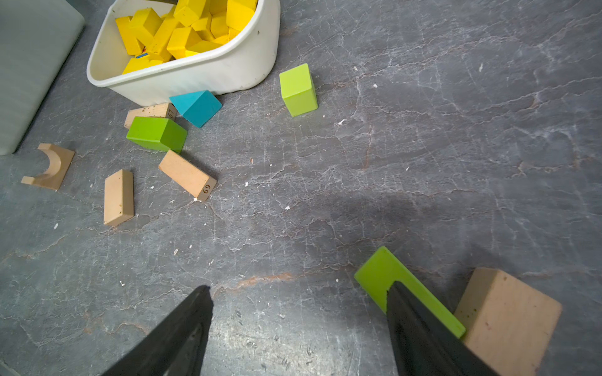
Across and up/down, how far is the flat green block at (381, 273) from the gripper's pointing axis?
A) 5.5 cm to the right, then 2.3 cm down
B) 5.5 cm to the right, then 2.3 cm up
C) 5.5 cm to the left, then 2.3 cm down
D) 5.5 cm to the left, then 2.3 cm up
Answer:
A) 5.5 cm to the right, then 2.3 cm down
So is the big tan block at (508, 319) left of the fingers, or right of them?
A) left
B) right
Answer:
B) right
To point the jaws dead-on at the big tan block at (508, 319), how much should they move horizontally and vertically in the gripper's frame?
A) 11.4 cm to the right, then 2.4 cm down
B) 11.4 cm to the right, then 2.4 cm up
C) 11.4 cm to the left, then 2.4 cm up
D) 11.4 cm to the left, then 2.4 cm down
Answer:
A) 11.4 cm to the right, then 2.4 cm down
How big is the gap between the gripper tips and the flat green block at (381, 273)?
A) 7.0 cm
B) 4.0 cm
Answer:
A) 7.0 cm
